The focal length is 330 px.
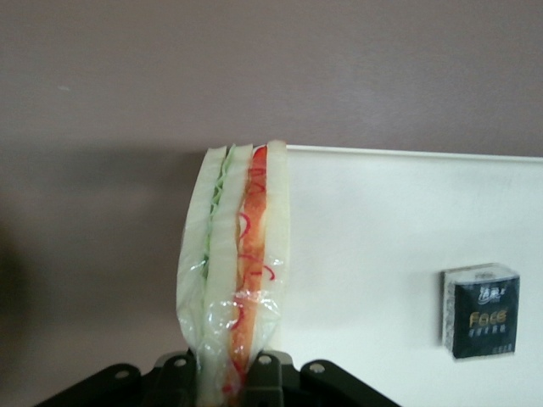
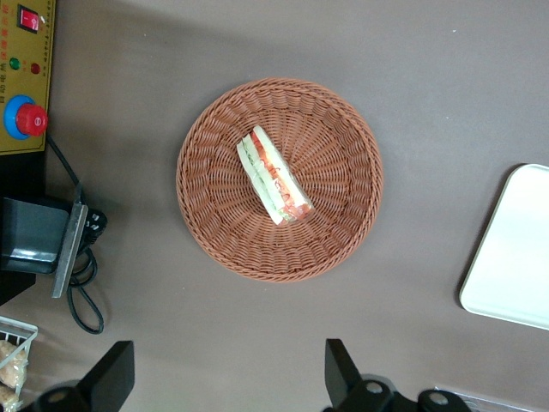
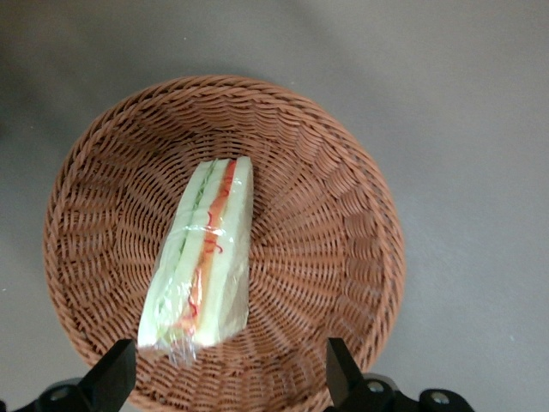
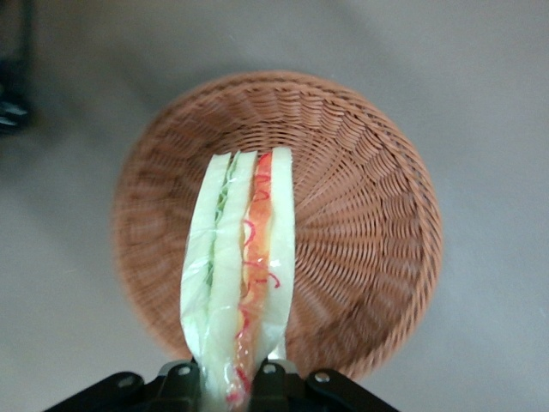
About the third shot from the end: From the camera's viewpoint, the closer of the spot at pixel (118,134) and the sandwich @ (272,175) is the sandwich @ (272,175).
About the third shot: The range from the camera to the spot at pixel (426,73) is 11.0 inches.
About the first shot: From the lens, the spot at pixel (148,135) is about 9.8 inches away.
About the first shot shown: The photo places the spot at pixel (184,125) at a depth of 9.8 inches.
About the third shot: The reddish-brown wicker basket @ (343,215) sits 11.2 inches from the camera.
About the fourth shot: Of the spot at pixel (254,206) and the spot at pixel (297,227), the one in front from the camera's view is the spot at pixel (254,206).
